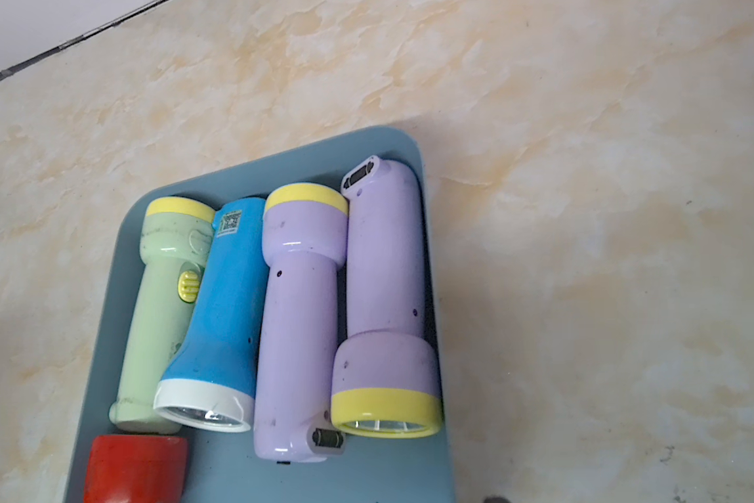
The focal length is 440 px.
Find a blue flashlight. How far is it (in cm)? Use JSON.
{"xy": [205, 394], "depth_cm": 20.0}
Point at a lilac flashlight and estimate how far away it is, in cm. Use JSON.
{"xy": [305, 211], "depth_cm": 21.6}
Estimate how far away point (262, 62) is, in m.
0.350
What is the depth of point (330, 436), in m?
0.190
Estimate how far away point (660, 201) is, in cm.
19.8
